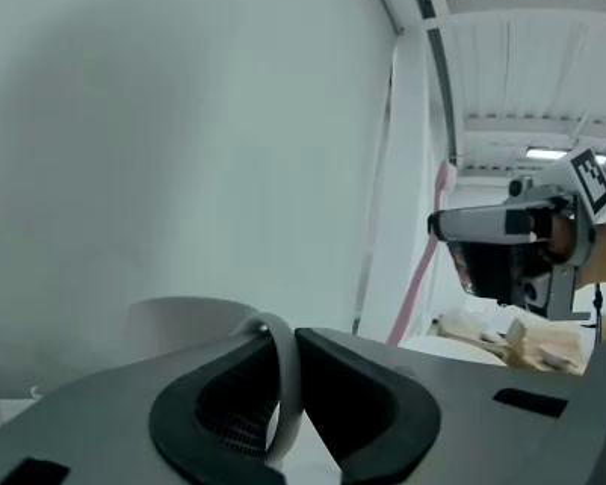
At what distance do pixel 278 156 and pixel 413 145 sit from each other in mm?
1029

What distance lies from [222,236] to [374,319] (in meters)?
1.044

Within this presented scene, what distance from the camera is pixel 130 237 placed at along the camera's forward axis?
0.258m

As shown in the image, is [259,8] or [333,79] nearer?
[259,8]

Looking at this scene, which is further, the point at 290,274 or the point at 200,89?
the point at 290,274

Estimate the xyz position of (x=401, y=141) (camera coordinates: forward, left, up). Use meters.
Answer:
(1.174, -0.566, 0.561)

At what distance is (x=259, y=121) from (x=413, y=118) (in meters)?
1.156

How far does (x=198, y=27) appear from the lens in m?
0.251

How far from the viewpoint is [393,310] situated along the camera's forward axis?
3.792 ft

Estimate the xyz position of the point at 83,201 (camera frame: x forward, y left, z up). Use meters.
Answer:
(0.201, 0.262, 0.043)

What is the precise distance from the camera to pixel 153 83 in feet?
0.752

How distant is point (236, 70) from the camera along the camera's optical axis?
0.329m

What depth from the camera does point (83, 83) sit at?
0.159 meters

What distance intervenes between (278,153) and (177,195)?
24.2 centimetres

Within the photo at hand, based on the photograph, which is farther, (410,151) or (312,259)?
(410,151)

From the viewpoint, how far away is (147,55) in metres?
0.208

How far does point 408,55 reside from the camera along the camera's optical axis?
3.803 ft

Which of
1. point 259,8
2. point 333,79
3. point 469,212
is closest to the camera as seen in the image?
point 469,212

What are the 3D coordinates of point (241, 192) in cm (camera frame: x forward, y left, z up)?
(39.7, 11.2, 9.0)

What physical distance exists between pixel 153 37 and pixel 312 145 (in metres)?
0.424

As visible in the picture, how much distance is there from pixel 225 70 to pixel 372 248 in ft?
3.540

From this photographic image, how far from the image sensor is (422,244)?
4.146 ft

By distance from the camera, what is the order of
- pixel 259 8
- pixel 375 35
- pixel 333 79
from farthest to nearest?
1. pixel 375 35
2. pixel 333 79
3. pixel 259 8
